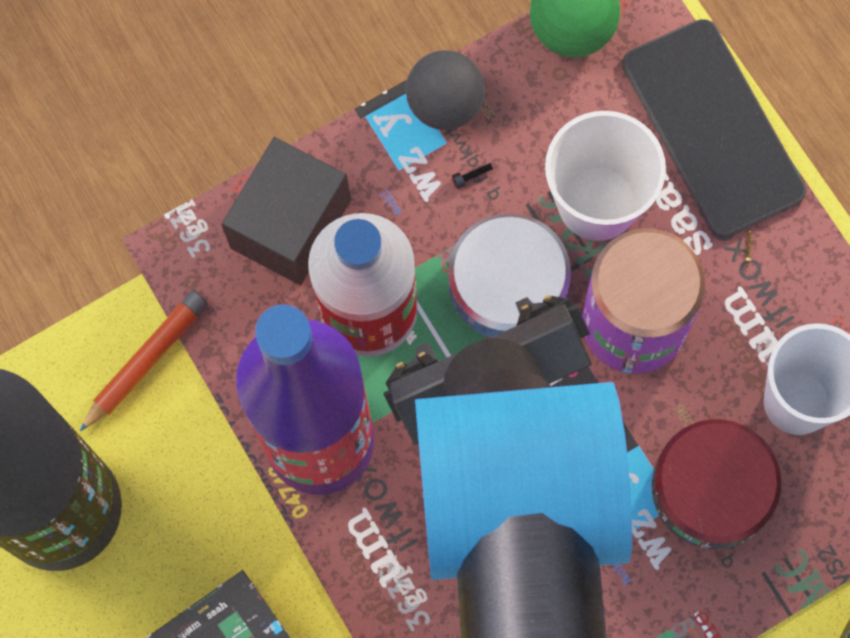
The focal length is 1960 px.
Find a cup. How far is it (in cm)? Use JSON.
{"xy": [808, 379], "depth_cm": 136.4}
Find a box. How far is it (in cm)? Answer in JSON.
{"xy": [285, 209], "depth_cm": 134.4}
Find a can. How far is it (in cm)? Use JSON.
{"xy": [505, 270], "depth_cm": 135.5}
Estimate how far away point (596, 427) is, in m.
0.969
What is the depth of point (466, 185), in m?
1.409
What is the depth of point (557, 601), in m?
0.947
